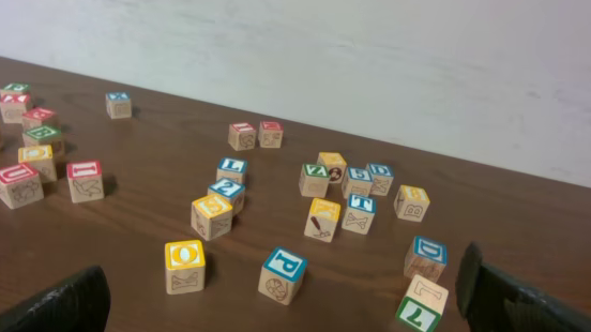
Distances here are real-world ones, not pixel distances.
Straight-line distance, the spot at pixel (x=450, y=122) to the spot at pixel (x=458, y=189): 127 mm.
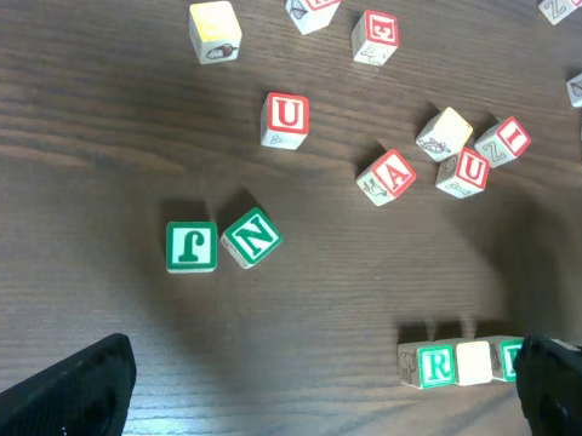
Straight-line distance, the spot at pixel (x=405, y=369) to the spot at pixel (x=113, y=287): 215 mm.
